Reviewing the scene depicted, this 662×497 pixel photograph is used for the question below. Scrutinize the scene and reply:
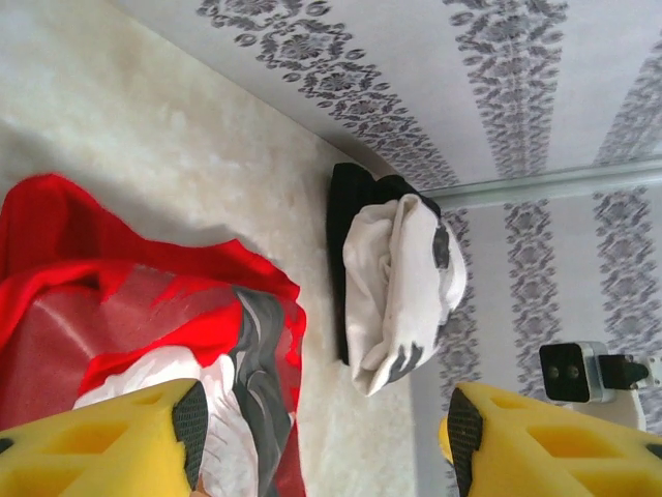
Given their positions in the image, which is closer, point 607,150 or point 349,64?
point 349,64

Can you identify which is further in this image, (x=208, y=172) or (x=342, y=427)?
(x=342, y=427)

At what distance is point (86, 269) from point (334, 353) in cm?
33.2

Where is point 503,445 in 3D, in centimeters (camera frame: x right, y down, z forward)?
(3.0, 3.2, 6.8)

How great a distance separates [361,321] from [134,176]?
0.27 m

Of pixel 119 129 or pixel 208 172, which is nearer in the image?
pixel 119 129

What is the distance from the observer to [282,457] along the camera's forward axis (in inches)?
10.71

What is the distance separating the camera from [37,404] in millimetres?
149

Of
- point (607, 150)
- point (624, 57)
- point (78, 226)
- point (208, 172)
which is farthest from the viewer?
point (607, 150)

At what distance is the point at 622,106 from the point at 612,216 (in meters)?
0.28

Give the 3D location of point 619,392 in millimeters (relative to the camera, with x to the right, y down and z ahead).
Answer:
(197, 94, 268)

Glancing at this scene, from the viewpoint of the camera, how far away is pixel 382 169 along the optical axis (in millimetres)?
601

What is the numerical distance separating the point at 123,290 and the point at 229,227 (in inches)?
6.15

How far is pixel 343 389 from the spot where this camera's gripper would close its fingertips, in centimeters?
39.0

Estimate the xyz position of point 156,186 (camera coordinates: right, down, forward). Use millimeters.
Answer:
(-103, -40, 249)

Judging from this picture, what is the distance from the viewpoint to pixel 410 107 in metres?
0.40

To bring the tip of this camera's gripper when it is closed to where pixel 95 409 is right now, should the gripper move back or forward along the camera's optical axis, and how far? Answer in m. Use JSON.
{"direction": "back", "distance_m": 0.019}

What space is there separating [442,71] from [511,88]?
81mm

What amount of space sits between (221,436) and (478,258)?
613mm

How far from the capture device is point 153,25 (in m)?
0.25

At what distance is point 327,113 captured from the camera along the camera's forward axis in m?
0.40

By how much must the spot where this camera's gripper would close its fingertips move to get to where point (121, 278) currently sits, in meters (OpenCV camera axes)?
(-0.078, -0.024, 0.061)

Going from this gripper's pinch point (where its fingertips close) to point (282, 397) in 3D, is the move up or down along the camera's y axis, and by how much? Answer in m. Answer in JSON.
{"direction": "down", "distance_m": 0.066}

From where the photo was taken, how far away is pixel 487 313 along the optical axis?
0.72 metres

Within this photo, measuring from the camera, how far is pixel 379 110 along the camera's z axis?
40.2 centimetres

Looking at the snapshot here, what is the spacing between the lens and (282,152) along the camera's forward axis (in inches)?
15.16

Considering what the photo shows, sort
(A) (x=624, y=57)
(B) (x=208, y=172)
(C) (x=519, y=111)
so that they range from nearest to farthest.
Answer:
1. (B) (x=208, y=172)
2. (A) (x=624, y=57)
3. (C) (x=519, y=111)
